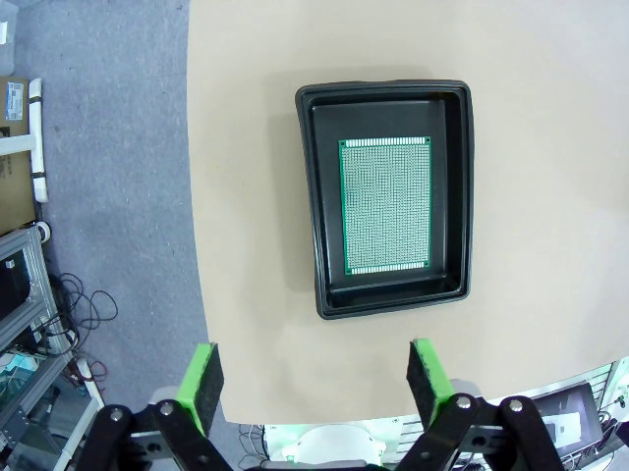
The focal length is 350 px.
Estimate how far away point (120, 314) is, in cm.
129.3
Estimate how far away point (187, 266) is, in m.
1.236
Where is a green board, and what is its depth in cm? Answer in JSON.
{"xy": [385, 172], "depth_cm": 29.1}
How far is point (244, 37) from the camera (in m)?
0.252
